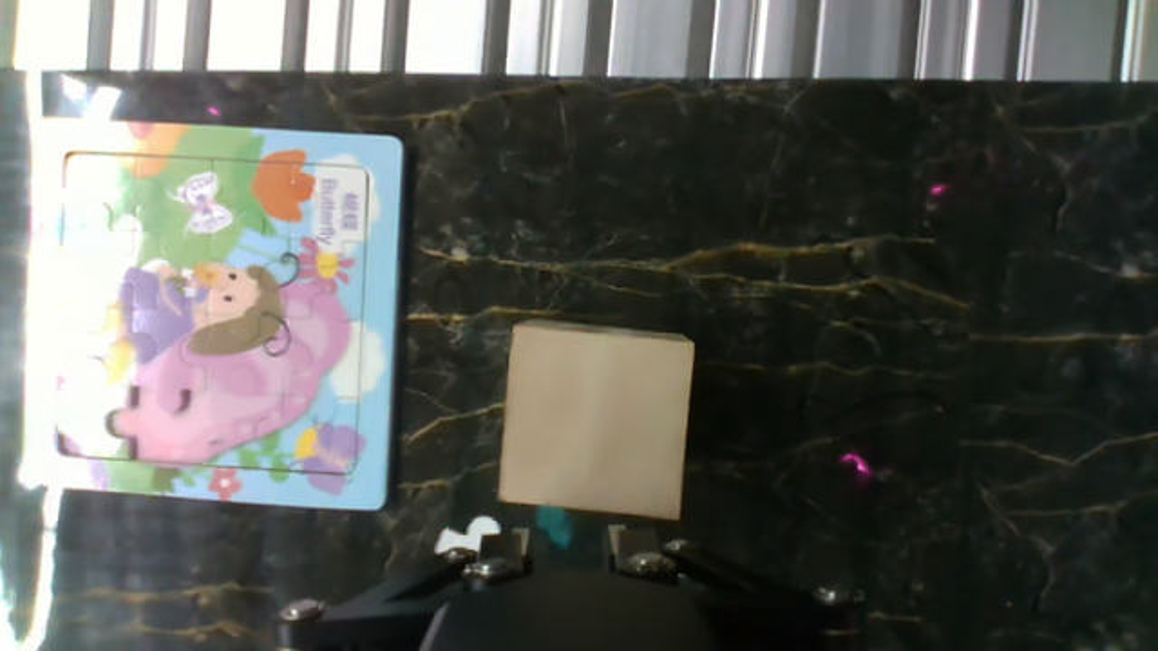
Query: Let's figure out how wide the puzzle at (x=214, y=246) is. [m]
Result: 0.148 m
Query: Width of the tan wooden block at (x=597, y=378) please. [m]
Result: 0.058 m
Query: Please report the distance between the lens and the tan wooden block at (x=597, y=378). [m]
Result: 0.264 m
